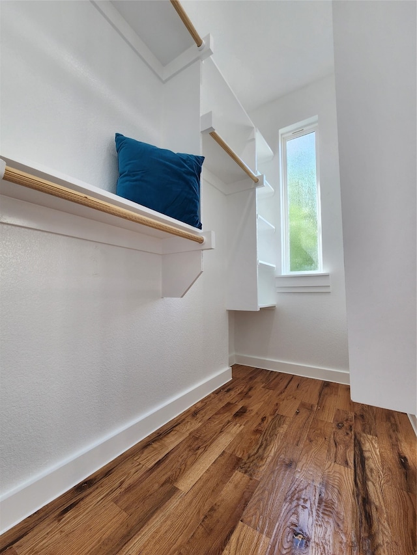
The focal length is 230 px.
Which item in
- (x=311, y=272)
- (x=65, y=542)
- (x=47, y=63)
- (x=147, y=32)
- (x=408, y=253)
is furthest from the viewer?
(x=311, y=272)

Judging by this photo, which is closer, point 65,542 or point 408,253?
point 408,253

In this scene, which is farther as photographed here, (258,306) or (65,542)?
(258,306)

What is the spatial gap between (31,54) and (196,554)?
145cm

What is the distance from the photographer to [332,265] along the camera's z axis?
1.68 m

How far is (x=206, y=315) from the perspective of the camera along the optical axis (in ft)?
4.72

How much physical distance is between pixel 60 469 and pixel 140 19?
67.1 inches

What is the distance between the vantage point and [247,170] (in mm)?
1421

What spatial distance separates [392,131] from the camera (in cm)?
42

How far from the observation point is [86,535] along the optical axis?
597mm

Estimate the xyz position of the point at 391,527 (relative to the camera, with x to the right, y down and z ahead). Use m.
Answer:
(0.47, 0.65, 0.61)

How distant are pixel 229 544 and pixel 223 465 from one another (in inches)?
10.2

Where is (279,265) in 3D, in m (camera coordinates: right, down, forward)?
(0.58, -0.10, 1.91)

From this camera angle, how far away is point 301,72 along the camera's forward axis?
173 cm

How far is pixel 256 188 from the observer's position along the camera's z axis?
1.60m

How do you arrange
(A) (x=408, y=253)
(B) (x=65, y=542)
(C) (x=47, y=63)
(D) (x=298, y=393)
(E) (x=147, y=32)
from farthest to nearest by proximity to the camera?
(D) (x=298, y=393) → (E) (x=147, y=32) → (C) (x=47, y=63) → (B) (x=65, y=542) → (A) (x=408, y=253)

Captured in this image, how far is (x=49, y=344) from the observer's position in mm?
719

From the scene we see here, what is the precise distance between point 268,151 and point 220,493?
2124mm

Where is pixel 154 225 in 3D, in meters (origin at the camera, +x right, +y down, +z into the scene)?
(-0.18, -0.17, 0.78)

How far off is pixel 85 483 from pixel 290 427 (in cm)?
84

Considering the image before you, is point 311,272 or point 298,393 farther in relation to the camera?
point 311,272

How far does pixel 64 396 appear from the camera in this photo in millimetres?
748

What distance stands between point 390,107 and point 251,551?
3.28 feet
